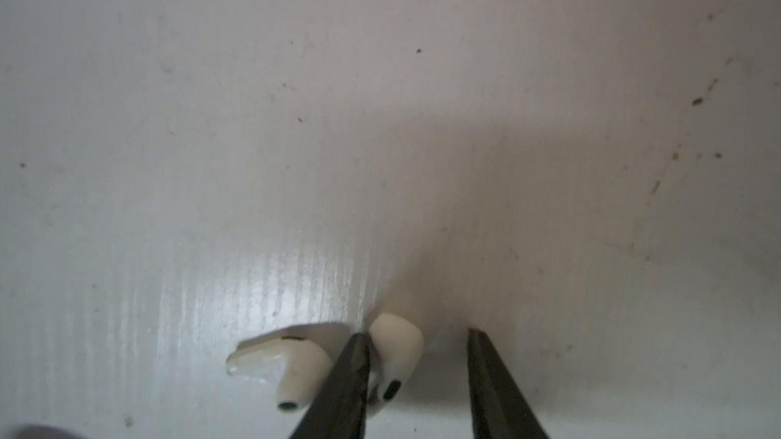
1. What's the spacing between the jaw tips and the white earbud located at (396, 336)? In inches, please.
About 0.3 inches.
